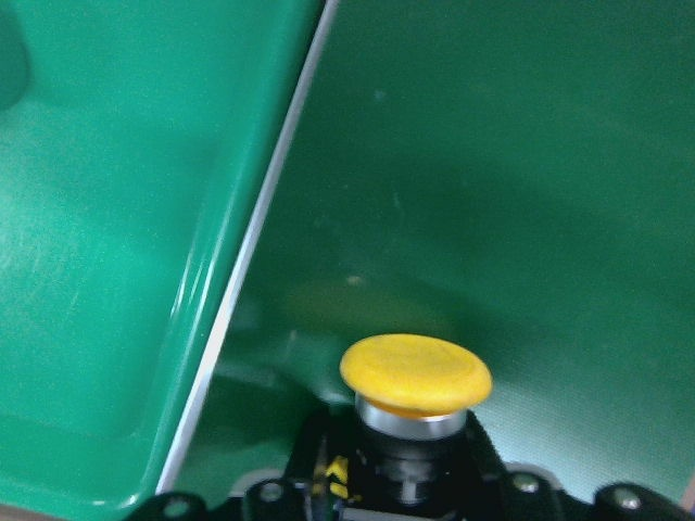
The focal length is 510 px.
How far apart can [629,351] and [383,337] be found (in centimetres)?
7.3

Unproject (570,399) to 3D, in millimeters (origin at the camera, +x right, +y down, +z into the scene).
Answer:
(65, 41, 150)

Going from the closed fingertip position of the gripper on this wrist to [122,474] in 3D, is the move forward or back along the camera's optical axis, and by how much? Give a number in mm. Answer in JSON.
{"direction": "forward", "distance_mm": 34}

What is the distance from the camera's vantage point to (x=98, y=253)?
0.19m

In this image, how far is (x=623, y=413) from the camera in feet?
0.50

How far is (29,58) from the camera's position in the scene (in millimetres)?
177

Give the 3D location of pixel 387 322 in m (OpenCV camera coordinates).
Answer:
(0.010, 0.017, 0.142)

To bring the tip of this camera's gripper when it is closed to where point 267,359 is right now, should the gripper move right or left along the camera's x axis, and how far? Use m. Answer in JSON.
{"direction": "left", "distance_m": 0.035}

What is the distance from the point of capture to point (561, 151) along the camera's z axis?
0.14m

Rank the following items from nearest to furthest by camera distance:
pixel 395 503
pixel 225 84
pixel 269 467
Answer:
pixel 395 503 < pixel 269 467 < pixel 225 84

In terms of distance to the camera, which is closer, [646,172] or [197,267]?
[646,172]

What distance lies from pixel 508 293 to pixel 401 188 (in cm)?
4.3

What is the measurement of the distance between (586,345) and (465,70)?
0.09m

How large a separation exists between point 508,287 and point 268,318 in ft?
0.22

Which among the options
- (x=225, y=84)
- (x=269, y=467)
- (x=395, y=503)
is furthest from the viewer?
(x=225, y=84)

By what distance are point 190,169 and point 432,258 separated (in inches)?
4.03

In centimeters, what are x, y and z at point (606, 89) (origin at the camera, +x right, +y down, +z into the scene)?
(6.9, -4.6, 13.6)

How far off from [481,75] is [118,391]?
17.7cm

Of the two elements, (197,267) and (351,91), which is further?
(197,267)

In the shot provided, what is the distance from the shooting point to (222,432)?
0.469 feet

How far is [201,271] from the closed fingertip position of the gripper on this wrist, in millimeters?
89

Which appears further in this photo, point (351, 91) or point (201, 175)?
point (201, 175)

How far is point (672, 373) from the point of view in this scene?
5.89 inches

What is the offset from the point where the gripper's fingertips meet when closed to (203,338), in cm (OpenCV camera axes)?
(-6.3, -3.0, 1.8)

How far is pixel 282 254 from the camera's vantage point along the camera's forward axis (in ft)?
0.45

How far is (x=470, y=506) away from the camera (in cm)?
10.6

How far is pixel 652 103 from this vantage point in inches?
5.40
